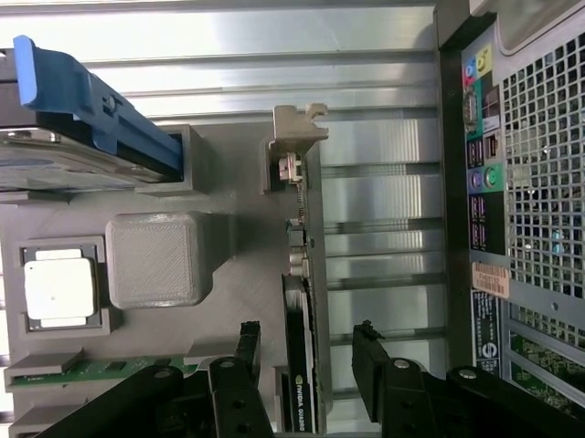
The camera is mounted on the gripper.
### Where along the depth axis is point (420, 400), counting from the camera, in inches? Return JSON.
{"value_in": 3.4}

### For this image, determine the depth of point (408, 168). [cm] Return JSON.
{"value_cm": 25.5}

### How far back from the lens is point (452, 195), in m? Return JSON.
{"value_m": 0.239}

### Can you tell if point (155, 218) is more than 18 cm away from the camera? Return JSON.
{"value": false}

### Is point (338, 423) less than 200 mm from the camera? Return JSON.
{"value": false}

